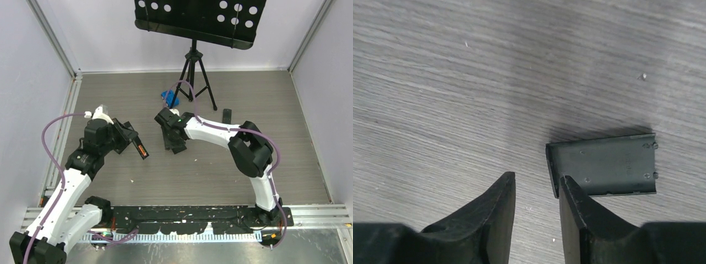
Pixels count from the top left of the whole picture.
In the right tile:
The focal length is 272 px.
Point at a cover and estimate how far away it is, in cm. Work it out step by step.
Position in the image: (603, 166)
Edges: (549, 172), (654, 163)
Size in the image = sqrt((654 - 549)**2 + (172 - 163)**2) = 105 px
Actual size ~ 6.3 cm
Depth = focal length * actual size / size in the image = 272 * 6.3 / 105 = 16.3 cm
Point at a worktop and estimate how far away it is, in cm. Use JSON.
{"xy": [400, 90], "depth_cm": 16.7}
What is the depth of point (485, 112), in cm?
16.4
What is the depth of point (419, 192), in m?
0.203
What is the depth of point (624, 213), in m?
0.182
